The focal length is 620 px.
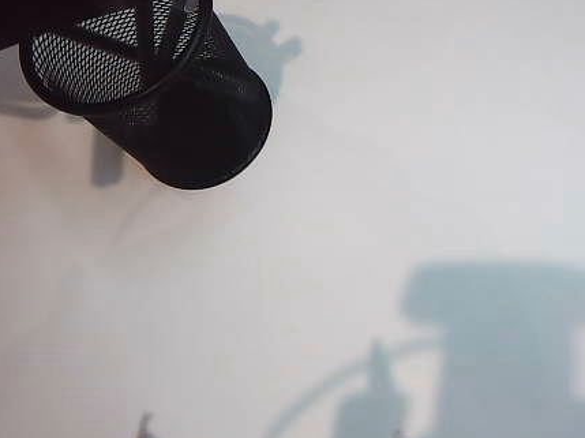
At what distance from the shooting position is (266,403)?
0.300 metres

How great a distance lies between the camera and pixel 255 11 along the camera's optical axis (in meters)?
0.379

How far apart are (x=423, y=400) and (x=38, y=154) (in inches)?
10.48

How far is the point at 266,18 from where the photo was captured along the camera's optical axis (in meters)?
0.375

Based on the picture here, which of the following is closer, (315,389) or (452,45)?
(315,389)

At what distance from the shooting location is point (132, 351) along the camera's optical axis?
1.074 ft

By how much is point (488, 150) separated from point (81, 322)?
0.764 ft

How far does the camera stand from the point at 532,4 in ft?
1.086

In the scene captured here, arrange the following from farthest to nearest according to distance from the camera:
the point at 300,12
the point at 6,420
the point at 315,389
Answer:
1. the point at 300,12
2. the point at 6,420
3. the point at 315,389

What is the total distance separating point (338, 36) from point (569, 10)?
126 mm

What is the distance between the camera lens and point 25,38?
24.9 cm

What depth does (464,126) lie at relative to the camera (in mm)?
319

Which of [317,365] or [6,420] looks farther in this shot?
[6,420]

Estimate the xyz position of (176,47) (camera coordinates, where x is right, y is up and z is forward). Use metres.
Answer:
(-0.053, 0.078, 0.286)

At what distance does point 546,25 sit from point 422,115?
82 mm

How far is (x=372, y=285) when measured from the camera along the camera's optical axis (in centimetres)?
30.5

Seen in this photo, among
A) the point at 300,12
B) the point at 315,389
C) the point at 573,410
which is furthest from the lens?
the point at 300,12

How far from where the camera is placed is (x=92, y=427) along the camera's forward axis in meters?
0.319

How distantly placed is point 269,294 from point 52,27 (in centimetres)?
15.5

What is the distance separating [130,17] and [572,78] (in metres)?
0.227

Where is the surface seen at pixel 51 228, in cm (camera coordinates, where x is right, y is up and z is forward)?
(-13.8, -0.5, 36.6)

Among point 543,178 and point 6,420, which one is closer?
point 543,178

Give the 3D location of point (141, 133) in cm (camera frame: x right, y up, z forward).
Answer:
(-6.8, 3.9, 28.4)
